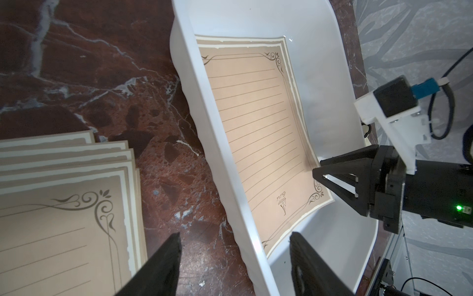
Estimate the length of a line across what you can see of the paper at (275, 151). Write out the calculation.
Actual span ≈ 26.1 cm
Edge pixels: (239, 39), (298, 222)
Span in pixels = √((298 − 239)² + (222 − 39)²) = 192 px
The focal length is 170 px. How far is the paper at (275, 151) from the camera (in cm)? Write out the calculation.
Distance = focal length × actual span ÷ span in pixels = 170 × 26.1 ÷ 192 = 23.1 cm
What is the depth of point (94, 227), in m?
0.12
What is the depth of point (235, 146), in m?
0.20
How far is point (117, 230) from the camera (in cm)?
13.0
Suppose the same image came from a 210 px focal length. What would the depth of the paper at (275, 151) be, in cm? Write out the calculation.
Distance = focal length × actual span ÷ span in pixels = 210 × 26.1 ÷ 192 = 28.5 cm
